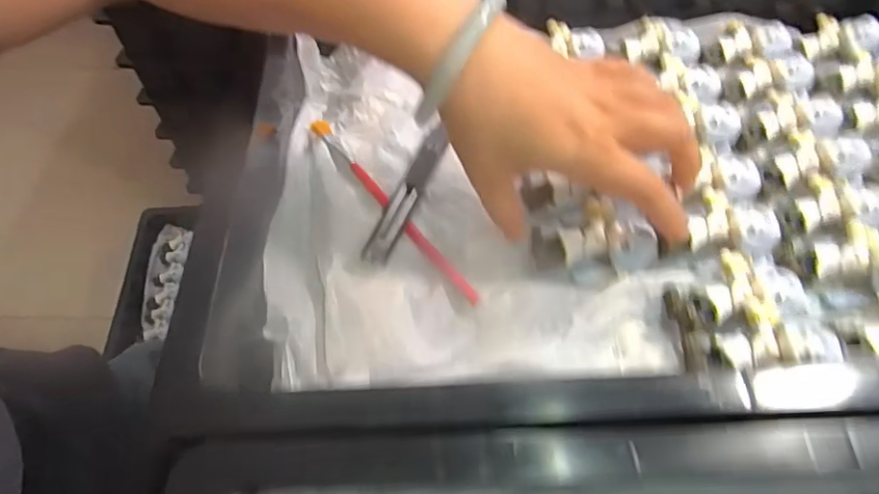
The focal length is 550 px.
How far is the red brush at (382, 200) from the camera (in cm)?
32.0
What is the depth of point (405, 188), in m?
0.31
